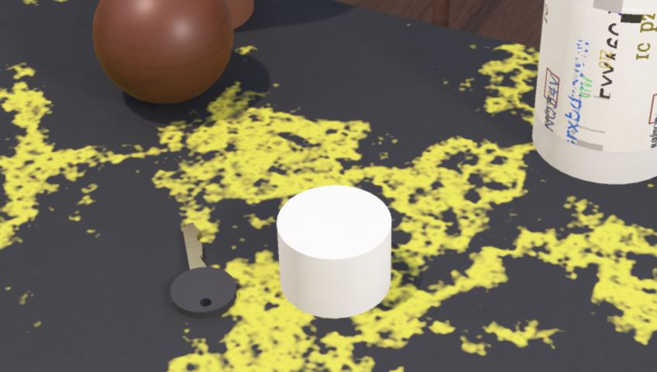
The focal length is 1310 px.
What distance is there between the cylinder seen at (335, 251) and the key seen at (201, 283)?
About 2.1 inches

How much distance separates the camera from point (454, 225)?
About 18.7 inches

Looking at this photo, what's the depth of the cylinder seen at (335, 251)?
About 16.7 inches

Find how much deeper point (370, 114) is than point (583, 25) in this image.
About 2.9 inches

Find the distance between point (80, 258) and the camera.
About 18.3 inches

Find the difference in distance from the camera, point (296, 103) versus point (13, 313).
About 3.7 inches

